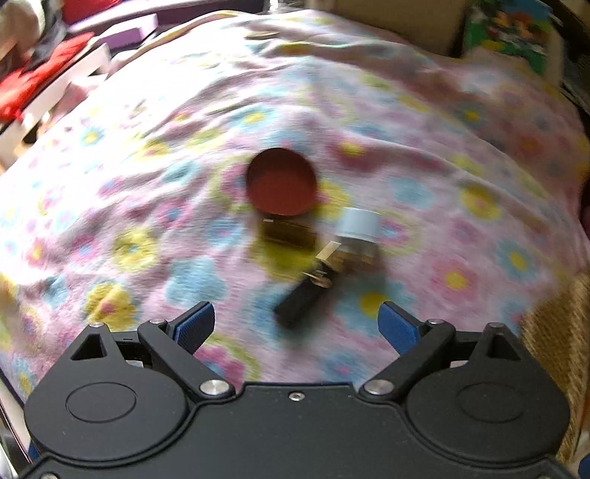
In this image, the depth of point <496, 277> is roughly 9.1 in.
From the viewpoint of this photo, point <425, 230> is 10.1 in away.
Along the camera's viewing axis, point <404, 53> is 16.0 in out.
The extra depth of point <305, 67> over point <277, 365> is 7.0 in.
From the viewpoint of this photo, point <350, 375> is 7.8 in away.
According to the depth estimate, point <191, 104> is 13.9 in from the camera.
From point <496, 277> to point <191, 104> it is 17.6 in.
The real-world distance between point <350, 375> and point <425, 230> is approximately 6.1 in.
